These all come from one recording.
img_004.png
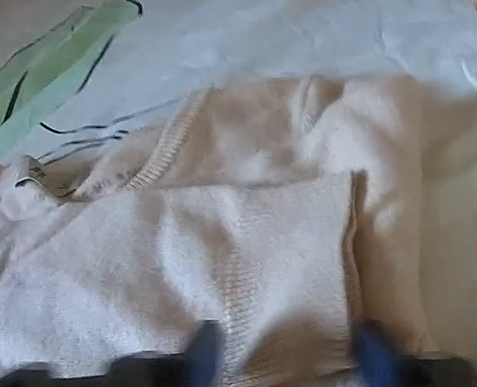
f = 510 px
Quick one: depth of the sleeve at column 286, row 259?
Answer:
17.5 cm
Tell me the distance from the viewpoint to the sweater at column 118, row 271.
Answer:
20.7 cm
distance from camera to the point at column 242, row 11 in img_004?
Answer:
34.7 cm
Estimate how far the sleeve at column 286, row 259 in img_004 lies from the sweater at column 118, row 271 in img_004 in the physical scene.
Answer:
7.4 cm
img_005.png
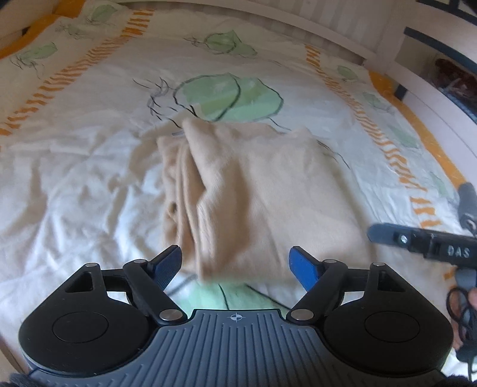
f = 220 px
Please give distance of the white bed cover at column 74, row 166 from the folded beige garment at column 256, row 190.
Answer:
21.1 cm
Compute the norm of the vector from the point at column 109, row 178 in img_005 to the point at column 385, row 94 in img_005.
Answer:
123.7 cm
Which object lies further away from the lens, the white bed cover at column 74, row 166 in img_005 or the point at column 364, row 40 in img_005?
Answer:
The point at column 364, row 40 in img_005
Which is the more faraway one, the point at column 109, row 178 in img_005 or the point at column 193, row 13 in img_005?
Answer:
The point at column 193, row 13 in img_005
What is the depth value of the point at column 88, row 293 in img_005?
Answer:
6.2 cm
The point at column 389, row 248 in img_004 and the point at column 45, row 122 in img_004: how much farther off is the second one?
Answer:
19.5 cm
